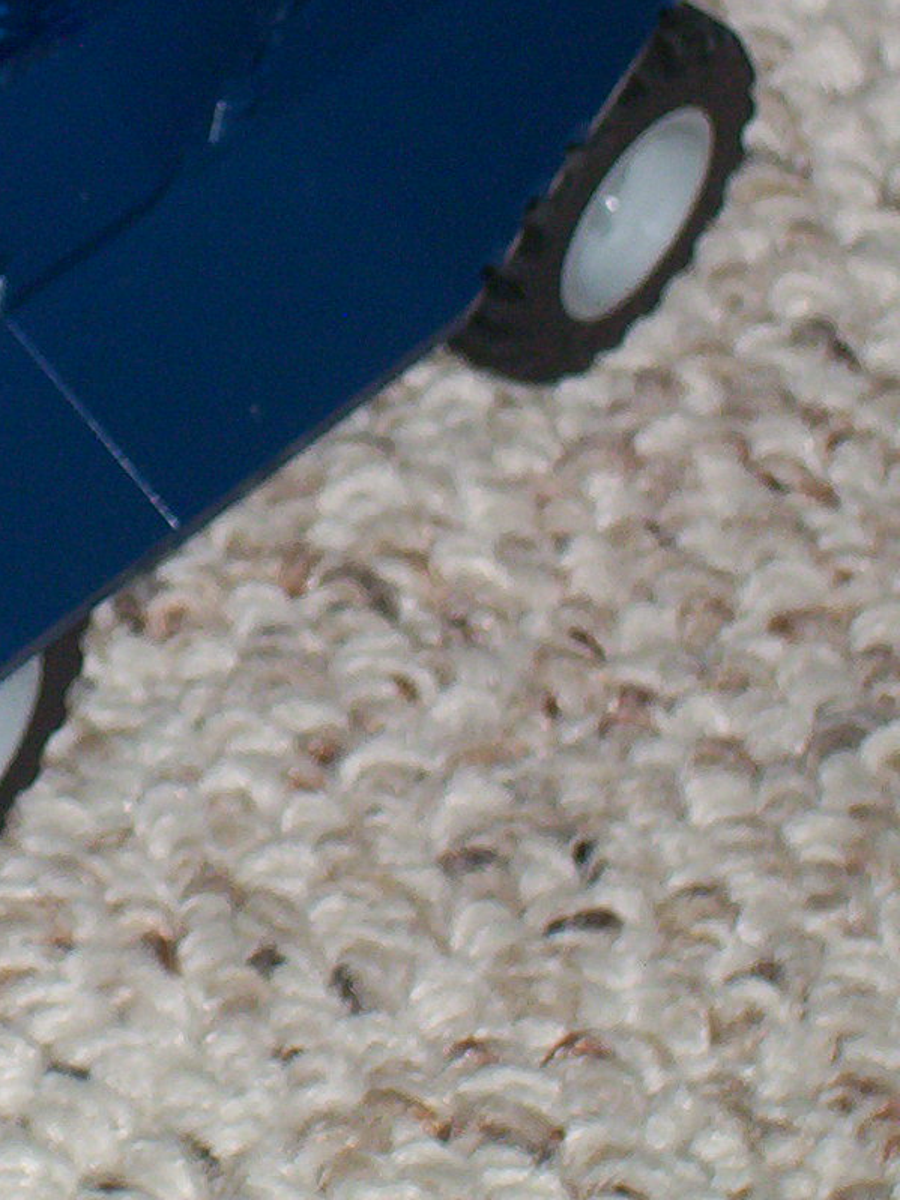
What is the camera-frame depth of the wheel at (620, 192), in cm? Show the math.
Edge pixels: (732, 31), (502, 374)
True span across the view: about 3.0 cm
Span in the image = sqrt((732 - 502)^2 + (374 - 31)^2) = 413 px
Focal length: about 8780 px
Depth = focal length * true span / span in the image = 8780 * 3.0 / 413 = 63.8 cm
